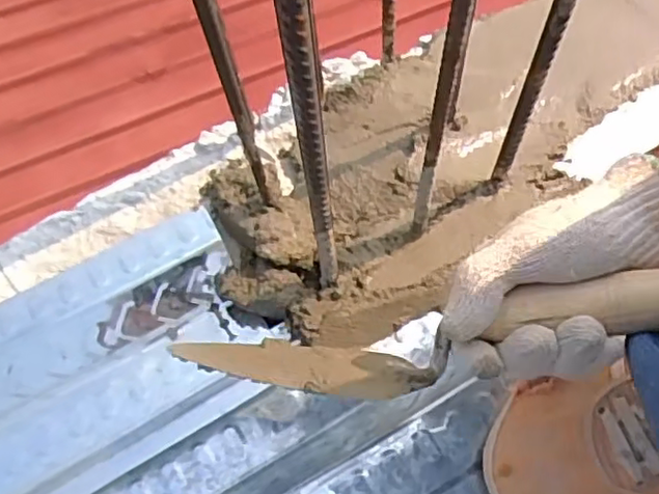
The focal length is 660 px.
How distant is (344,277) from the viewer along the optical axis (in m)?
0.525

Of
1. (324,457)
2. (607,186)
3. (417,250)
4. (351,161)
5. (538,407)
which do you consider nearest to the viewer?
(607,186)

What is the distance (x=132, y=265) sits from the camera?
0.548m

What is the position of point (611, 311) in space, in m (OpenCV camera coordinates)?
(0.154, 0.035, 0.353)

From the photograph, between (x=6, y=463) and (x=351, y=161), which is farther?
(x=351, y=161)

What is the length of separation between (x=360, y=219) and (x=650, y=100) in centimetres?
31.7

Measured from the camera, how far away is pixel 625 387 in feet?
1.365

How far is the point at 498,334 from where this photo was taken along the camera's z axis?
1.223 feet

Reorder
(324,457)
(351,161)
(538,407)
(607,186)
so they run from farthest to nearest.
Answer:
1. (351,161)
2. (324,457)
3. (538,407)
4. (607,186)

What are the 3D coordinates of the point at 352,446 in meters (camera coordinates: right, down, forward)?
(0.017, 0.146, 0.482)

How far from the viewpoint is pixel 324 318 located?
52.4 cm

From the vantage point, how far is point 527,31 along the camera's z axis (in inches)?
26.40

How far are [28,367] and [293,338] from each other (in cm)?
20.9

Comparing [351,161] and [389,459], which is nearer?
[389,459]

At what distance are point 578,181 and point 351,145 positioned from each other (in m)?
0.210

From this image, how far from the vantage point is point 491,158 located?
589mm

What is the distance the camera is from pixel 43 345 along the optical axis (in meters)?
0.529

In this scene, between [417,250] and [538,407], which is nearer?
[538,407]

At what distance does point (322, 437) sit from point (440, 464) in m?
0.095

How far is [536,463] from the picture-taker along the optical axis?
41.8 cm

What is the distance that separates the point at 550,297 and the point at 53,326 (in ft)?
1.251

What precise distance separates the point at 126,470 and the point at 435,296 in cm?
27.3

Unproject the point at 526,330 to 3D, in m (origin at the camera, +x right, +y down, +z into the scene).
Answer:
(0.108, 0.046, 0.358)
